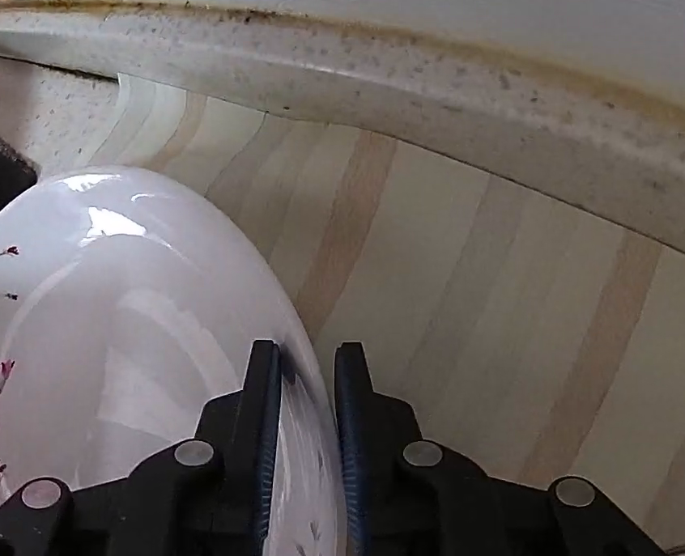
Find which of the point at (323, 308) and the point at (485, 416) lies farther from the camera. point at (323, 308)
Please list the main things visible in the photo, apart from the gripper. White dish, striped surface, stained pale ledge
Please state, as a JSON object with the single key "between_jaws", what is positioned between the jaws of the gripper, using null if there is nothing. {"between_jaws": "rim of a white dish"}
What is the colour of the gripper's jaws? The gripper's jaws are black.
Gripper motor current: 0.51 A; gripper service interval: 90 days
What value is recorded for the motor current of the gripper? 0.51 A
